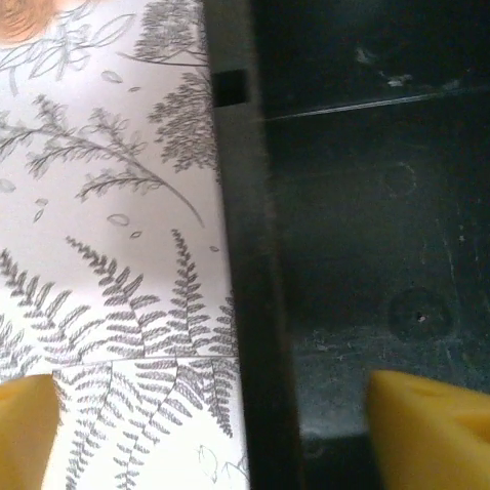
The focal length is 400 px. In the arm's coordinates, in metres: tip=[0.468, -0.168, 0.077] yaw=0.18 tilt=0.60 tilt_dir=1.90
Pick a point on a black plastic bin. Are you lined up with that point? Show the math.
Black plastic bin: pixel (372, 116)
Going straight down, the gripper lands at: (226, 358)
Offset right in the image ~ 0.055 m
Offset up in the image ~ 0.086 m
Image right, in the arm's axes = (cos(yaw), sin(yaw)) = (cos(0.18), sin(0.18)) = (0.984, 0.179)
Image up, in the arm's axes = (-sin(yaw), cos(yaw)) = (-0.179, 0.984)
Move = offset right * image right + offset up * image up = 0.055 * (0.984, 0.179) + 0.086 * (-0.179, 0.984) = (0.039, 0.094) m
New position = tip + move = (0.468, -0.168) + (0.039, 0.094) = (0.507, -0.074) m
Length of the move = sqrt(0.039**2 + 0.094**2) = 0.102 m
Lined up (within 0.02 m)? 0.102 >= 0.02, so no
